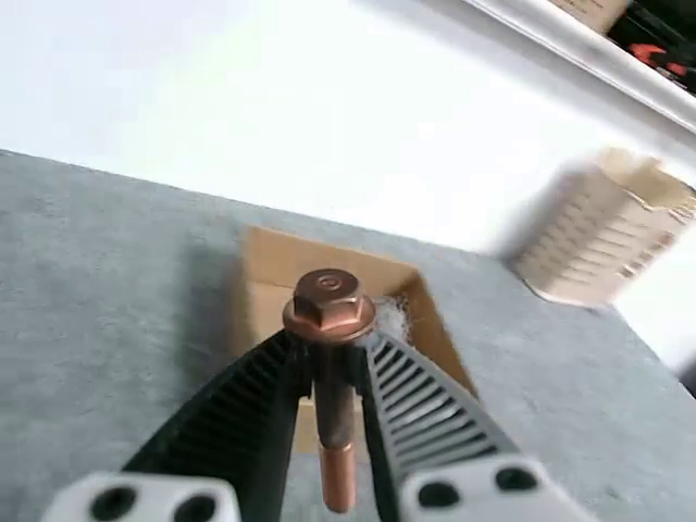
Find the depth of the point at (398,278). approx. 428 millimetres
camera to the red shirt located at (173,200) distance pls not found
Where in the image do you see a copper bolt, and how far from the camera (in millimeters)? (330,311), 102 millimetres
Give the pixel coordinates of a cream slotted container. (604,233)
